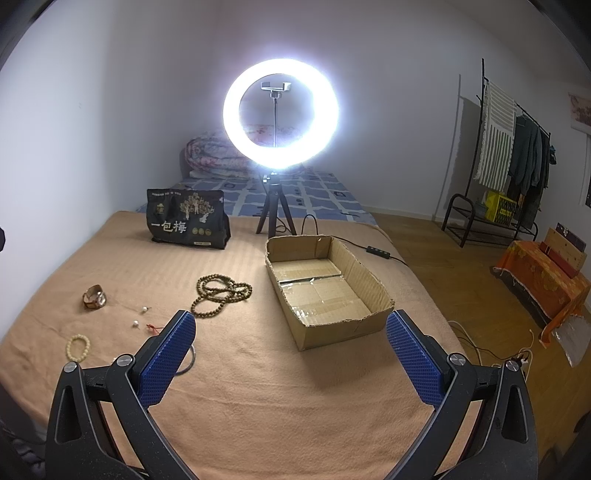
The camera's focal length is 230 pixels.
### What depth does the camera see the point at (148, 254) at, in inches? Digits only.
19.9

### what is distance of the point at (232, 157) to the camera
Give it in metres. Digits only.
1.216

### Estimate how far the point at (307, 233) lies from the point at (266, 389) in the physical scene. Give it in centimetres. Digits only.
49.3

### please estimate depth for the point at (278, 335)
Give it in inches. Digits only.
13.8

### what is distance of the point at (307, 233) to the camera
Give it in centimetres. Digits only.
69.1

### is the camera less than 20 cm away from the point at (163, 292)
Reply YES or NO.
NO.

